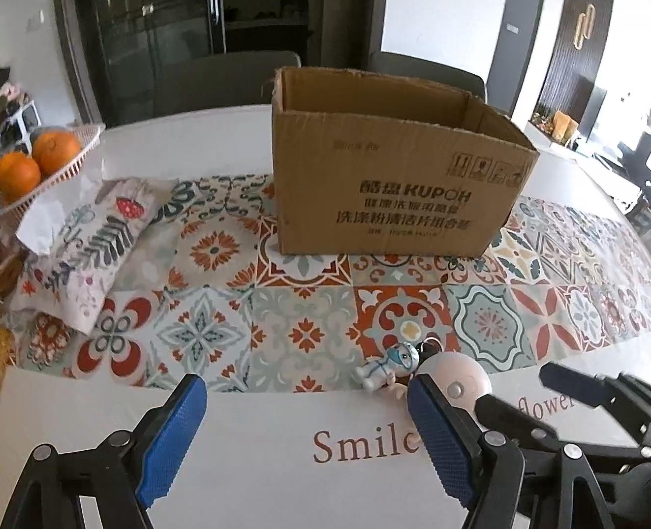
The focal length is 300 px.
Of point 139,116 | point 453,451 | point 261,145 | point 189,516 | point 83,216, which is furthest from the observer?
point 139,116

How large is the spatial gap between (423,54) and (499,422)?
1.58m

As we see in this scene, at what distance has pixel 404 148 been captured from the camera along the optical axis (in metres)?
0.21

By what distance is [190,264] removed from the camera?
0.951 feet

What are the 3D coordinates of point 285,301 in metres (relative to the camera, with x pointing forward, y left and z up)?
(0.269, 0.036, -0.033)

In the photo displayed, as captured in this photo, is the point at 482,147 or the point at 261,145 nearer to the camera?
the point at 482,147

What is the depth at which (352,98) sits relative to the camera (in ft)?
1.02

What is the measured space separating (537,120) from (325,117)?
2900 millimetres

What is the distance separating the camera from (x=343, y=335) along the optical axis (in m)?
0.25

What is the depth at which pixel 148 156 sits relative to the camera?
44.2 cm

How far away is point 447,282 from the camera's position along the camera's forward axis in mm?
299

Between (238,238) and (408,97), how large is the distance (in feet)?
0.84

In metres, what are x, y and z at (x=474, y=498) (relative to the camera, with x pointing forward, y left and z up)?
(0.052, -0.039, -0.057)

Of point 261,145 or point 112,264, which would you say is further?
point 261,145

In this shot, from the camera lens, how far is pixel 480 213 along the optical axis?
0.878ft

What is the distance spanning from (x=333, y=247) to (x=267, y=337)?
10.9cm

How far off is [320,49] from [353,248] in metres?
1.54

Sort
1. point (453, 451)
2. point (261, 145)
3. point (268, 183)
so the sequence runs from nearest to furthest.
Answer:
point (453, 451) → point (268, 183) → point (261, 145)

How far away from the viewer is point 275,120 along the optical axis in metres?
0.19

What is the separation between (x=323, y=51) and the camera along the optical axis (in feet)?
4.35

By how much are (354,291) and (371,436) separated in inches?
5.20

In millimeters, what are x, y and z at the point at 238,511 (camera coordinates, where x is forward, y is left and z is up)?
(152, 59, -171)
